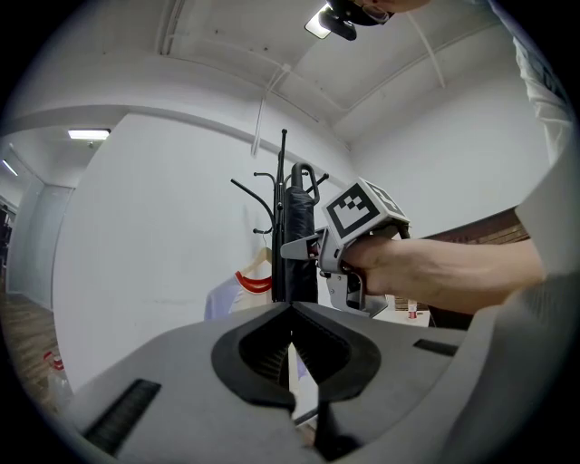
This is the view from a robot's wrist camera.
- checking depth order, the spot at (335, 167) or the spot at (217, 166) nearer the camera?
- The spot at (217, 166).
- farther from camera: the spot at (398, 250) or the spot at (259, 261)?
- The spot at (259, 261).
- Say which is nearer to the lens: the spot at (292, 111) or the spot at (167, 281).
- The spot at (167, 281).
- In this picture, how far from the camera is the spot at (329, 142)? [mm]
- 1644 millimeters.
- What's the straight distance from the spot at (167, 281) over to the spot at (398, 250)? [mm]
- 766 millimeters.
